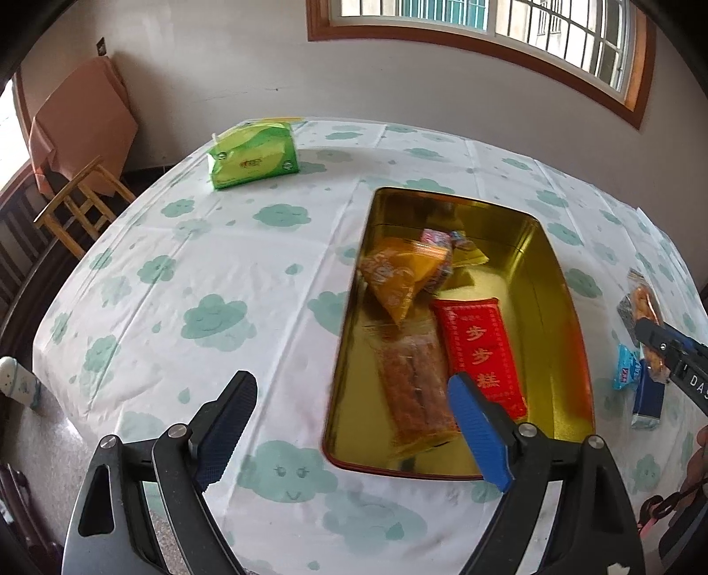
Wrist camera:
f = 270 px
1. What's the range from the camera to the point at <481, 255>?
That's 23.2 cm.
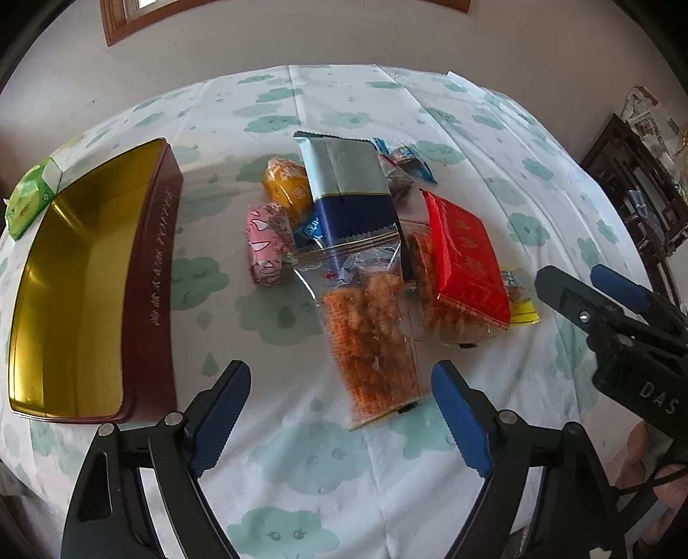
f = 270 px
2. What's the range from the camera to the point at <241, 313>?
That's 16.2 cm.
